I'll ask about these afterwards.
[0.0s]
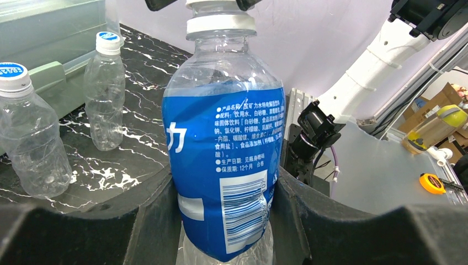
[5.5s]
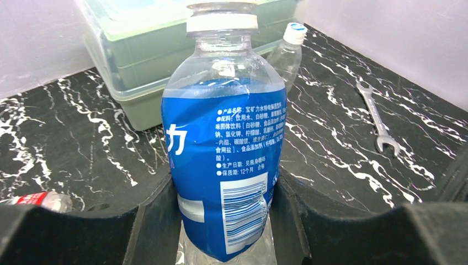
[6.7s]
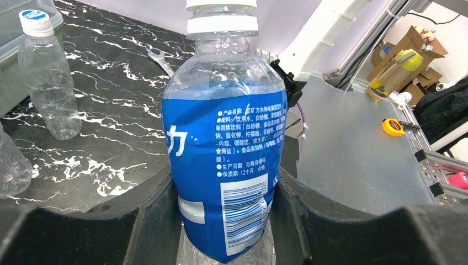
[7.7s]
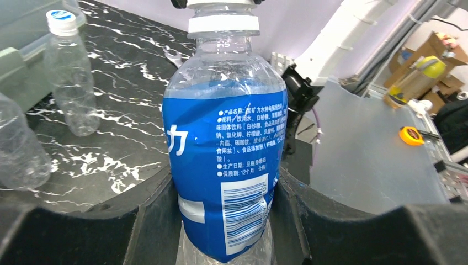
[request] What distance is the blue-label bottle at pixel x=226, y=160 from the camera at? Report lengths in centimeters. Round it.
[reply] 9 cm
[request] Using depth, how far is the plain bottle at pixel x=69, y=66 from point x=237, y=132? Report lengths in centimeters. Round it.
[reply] 35 cm
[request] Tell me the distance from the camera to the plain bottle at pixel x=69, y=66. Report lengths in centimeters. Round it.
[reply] 33 cm
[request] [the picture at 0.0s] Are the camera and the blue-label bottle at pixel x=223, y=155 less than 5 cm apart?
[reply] No
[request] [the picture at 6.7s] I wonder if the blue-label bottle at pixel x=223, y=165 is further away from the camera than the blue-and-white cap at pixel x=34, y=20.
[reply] No
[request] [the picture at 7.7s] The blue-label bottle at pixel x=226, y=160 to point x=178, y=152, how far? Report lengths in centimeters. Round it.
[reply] 2 cm
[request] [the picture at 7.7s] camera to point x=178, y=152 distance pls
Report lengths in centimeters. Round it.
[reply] 10 cm
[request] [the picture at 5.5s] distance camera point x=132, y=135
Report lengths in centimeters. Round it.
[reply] 47 cm
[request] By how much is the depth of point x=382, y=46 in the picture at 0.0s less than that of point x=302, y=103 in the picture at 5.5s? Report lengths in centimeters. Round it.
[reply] 17 cm
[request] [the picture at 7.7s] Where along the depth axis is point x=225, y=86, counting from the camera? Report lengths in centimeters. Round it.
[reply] 9 cm
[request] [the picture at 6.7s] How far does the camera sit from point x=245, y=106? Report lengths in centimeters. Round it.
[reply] 9 cm
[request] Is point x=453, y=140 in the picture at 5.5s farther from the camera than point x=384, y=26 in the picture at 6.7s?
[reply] No
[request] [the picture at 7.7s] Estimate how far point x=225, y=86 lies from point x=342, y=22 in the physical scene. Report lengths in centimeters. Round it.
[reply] 41 cm
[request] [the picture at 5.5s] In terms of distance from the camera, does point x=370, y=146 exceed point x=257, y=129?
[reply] Yes
